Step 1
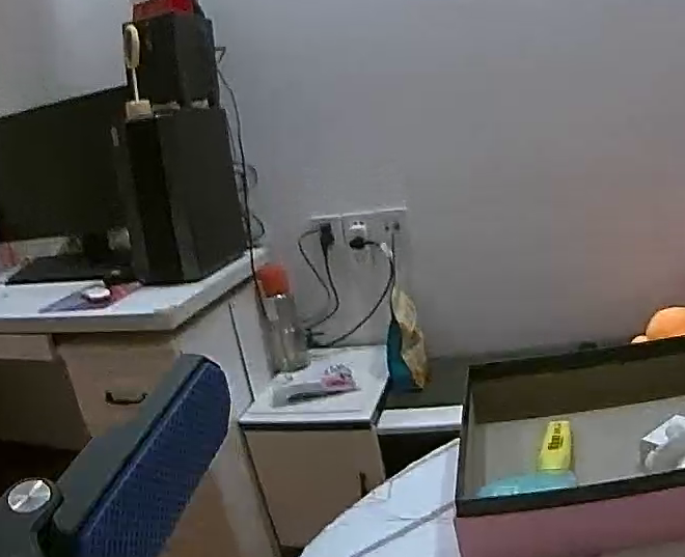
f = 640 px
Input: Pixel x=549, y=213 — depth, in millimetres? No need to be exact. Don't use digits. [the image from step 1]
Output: one thousand four hundred thirty-six millimetres
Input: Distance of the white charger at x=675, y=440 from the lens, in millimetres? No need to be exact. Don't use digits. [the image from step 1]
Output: three hundred ninety-nine millimetres
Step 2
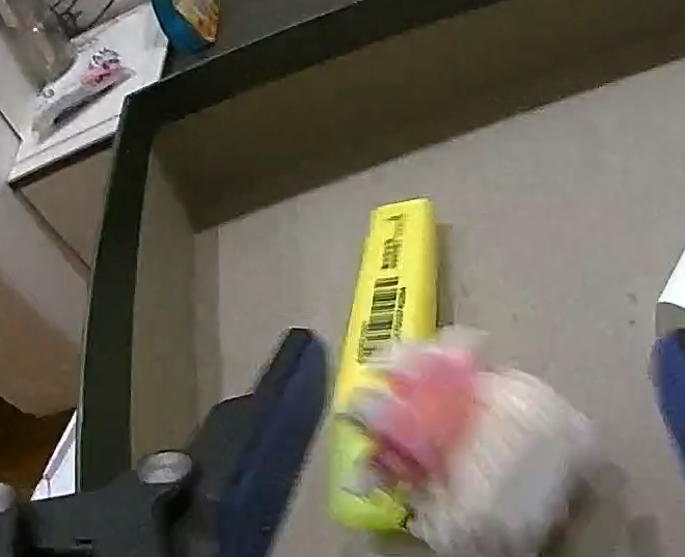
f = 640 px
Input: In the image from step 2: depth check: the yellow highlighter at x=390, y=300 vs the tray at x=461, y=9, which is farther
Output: the tray
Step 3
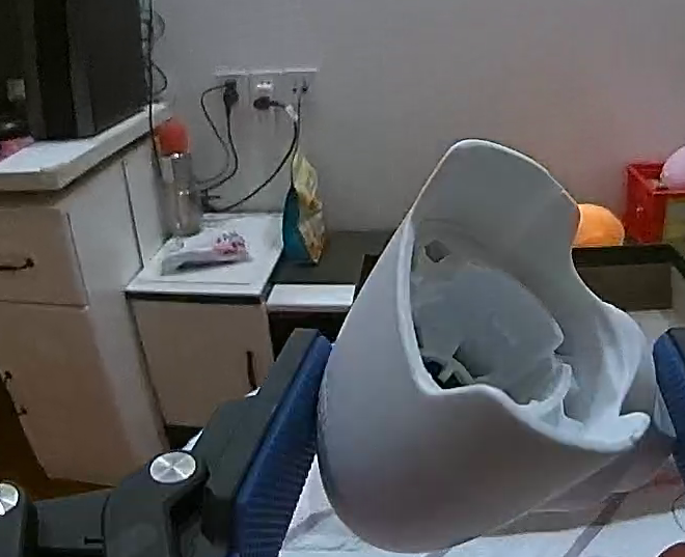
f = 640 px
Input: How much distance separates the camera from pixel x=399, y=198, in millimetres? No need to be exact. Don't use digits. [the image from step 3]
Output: one thousand four hundred eighty-seven millimetres
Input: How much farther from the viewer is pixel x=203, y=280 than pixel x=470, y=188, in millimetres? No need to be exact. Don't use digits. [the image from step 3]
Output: one thousand one hundred sixty-five millimetres
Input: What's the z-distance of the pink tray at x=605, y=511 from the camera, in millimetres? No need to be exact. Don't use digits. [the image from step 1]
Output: three hundred sixty-seven millimetres
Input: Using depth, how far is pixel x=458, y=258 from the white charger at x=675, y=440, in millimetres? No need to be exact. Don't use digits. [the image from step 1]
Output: one thousand one hundred thirty-five millimetres
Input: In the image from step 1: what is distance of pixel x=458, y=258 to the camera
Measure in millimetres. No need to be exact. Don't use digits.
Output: one thousand five hundred nineteen millimetres
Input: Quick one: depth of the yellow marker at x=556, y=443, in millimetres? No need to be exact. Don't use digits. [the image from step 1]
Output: five hundred three millimetres
